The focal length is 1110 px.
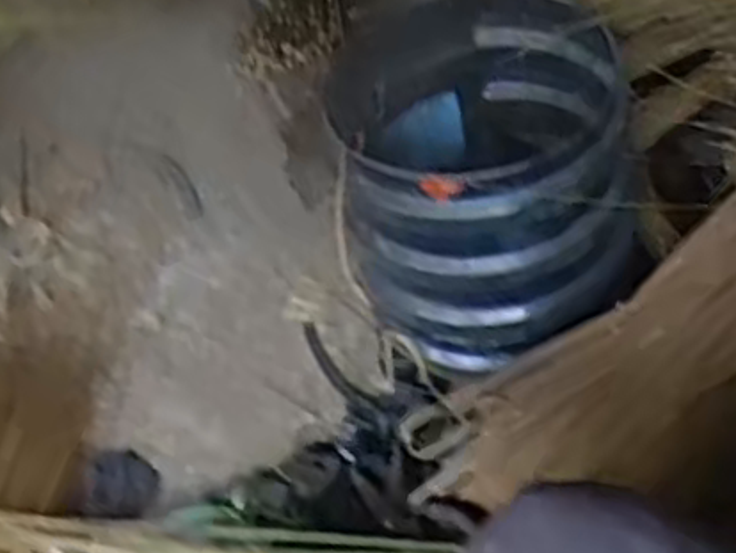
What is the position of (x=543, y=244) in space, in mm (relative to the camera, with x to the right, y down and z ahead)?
(141, -26, 880)

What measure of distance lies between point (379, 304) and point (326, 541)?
0.215 m

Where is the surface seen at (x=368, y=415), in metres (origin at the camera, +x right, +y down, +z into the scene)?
(0.003, 0.126, 1.046)

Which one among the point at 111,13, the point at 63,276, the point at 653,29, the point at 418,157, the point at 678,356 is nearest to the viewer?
the point at 678,356

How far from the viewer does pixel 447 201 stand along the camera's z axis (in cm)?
83.7

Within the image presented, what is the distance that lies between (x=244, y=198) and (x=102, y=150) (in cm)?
23.1

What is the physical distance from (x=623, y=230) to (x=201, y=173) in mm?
549

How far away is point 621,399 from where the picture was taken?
0.856 meters

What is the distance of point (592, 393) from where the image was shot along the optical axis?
86.6 centimetres

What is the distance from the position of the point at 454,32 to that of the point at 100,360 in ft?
1.612

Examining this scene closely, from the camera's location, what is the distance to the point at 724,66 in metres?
0.963

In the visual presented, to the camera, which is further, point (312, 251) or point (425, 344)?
point (312, 251)

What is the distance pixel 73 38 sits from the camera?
4.804ft

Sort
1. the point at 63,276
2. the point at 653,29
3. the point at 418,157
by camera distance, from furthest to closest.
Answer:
the point at 63,276 > the point at 418,157 > the point at 653,29

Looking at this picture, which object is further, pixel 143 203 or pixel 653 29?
pixel 143 203

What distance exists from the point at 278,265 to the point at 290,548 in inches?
14.15

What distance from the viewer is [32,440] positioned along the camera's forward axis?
1.087m

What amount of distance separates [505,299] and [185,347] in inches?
14.66

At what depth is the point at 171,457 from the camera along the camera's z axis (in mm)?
1064

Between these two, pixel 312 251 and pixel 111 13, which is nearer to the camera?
pixel 312 251

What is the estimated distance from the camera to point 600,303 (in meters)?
1.042

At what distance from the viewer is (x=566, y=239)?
0.886m

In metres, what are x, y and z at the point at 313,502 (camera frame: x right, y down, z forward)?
(-0.044, 0.193, 0.992)
